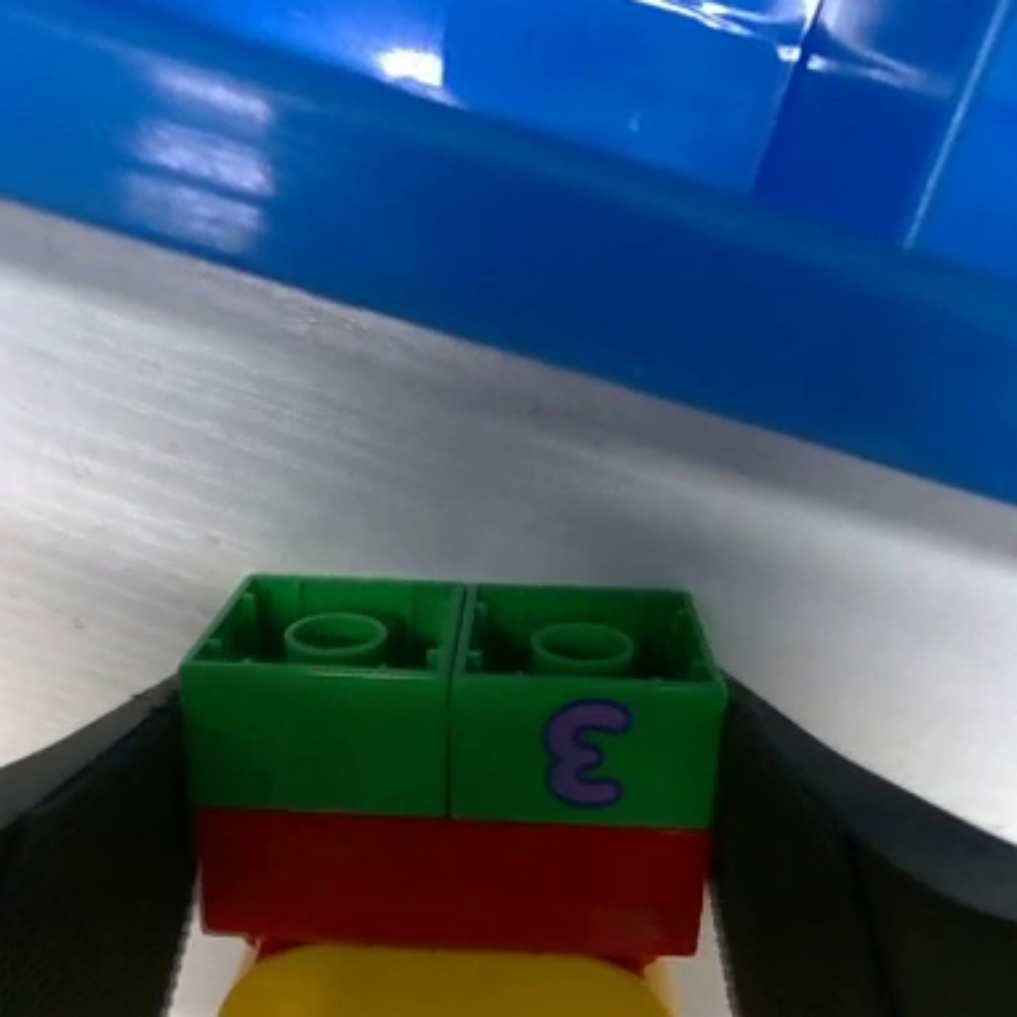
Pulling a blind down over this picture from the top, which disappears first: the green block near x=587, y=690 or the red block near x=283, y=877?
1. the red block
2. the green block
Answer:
2.
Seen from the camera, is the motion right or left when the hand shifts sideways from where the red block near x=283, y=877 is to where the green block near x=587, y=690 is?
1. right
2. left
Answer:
1.
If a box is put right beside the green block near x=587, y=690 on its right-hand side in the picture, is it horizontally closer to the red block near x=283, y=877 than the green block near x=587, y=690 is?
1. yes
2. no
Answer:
2.
